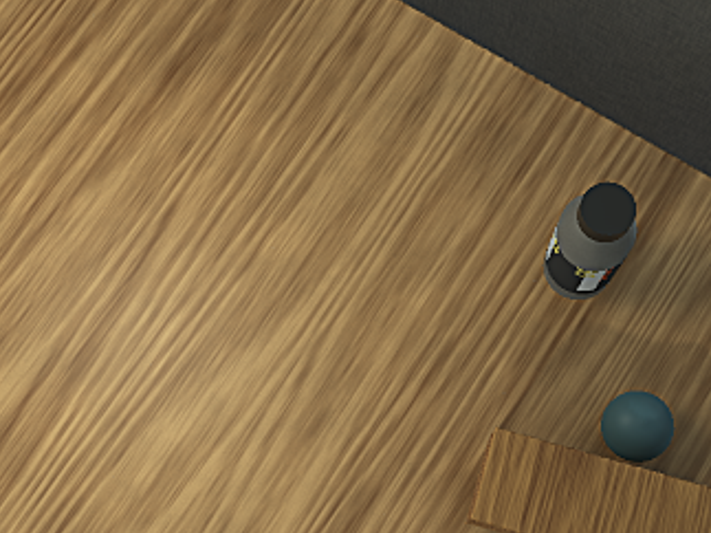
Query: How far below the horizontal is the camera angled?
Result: Approximately 73°
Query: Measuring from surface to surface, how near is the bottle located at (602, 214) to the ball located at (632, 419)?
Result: Approximately 2.6 inches
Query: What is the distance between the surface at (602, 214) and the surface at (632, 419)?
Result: Approximately 4.9 inches
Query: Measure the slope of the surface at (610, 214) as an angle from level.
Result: Approximately 0°
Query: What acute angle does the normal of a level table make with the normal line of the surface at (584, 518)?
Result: Approximately 0°
